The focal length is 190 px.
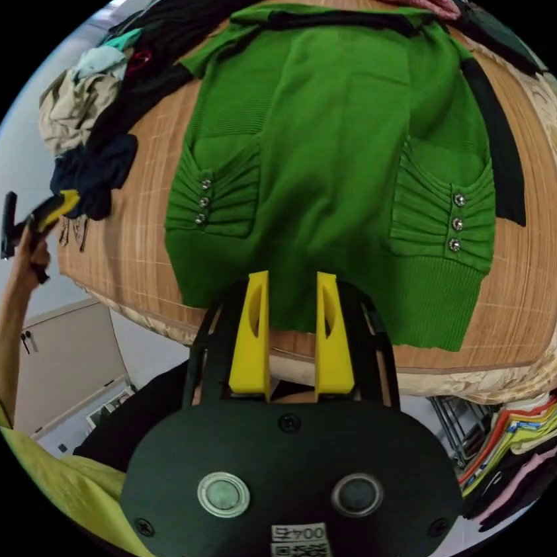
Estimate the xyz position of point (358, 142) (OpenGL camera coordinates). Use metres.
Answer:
(0.100, 0.175, -0.185)

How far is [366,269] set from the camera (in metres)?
0.212

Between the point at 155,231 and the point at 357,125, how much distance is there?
38.5 cm

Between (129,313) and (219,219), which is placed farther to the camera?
(129,313)

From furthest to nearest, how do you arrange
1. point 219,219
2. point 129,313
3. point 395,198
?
point 129,313 → point 219,219 → point 395,198

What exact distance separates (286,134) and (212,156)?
12.3 cm

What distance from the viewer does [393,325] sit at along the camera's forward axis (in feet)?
0.690

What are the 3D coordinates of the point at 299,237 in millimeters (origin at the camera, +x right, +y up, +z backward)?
(26, 52, -229)

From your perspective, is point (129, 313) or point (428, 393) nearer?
point (428, 393)

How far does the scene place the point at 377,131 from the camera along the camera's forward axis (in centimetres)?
17.4

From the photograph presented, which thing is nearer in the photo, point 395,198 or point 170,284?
point 395,198

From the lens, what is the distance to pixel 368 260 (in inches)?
8.23

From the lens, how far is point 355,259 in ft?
0.699

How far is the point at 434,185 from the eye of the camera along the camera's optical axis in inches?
6.56

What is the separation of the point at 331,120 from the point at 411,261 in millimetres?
214

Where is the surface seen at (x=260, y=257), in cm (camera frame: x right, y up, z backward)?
(-2.5, 2.9, -24.7)

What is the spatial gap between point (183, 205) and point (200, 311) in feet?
0.593

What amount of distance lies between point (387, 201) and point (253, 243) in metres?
0.183

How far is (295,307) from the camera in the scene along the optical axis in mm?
245

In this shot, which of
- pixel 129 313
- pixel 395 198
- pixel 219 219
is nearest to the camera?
pixel 395 198

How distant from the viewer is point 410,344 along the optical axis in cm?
20.7

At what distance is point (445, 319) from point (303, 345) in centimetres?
20.9

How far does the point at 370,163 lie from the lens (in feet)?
0.612
